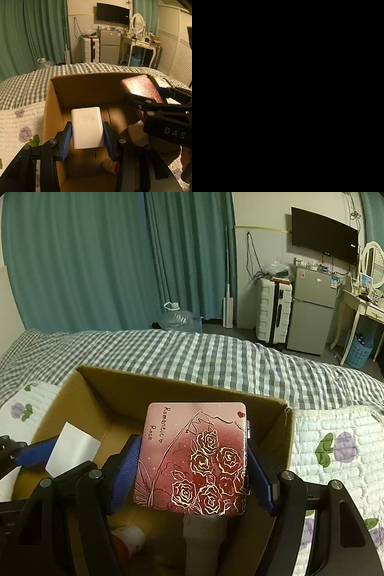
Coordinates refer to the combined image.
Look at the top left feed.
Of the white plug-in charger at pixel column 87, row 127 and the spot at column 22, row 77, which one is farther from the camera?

The spot at column 22, row 77.

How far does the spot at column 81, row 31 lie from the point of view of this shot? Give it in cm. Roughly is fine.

152 centimetres.

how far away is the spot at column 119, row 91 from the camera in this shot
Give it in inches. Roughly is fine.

8 inches.

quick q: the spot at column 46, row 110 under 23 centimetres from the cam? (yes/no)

Yes.

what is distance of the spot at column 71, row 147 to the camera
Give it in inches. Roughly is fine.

7 inches.

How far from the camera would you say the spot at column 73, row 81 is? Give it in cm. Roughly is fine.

16 centimetres.

